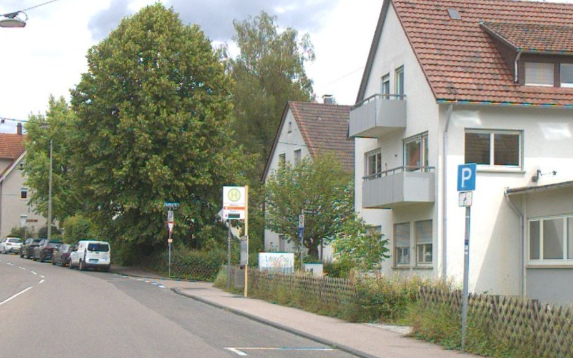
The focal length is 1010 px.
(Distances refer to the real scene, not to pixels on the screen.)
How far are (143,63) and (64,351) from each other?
49.5 m

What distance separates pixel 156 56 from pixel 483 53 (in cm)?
2932

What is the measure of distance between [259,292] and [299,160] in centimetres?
2891

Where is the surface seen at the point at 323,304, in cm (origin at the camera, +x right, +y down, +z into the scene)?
(93, 299, 2506)

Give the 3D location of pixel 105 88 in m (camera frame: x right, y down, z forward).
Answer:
(-11.01, -5.29, 61.45)

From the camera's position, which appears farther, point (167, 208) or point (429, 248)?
point (167, 208)

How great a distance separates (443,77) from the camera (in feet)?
114

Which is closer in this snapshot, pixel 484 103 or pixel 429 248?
pixel 484 103

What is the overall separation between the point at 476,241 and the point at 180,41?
3357cm

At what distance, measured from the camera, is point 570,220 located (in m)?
31.8

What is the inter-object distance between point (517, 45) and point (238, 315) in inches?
634

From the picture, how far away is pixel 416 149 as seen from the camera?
38.4 meters

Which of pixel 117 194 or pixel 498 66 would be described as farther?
pixel 117 194

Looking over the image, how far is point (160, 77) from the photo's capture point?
61.5m

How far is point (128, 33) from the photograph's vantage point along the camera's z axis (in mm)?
62424

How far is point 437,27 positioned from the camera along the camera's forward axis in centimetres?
3756

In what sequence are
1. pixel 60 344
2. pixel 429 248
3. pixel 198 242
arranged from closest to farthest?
pixel 60 344 < pixel 429 248 < pixel 198 242

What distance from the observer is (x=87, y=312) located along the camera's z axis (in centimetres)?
2437

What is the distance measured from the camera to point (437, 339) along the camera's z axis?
1722cm

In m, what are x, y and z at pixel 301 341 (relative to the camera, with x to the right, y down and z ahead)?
(0.27, 2.78, 17.99)

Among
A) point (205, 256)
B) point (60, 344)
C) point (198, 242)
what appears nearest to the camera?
point (60, 344)

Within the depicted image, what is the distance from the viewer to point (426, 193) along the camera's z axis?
34021mm

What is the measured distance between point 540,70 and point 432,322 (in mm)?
19966
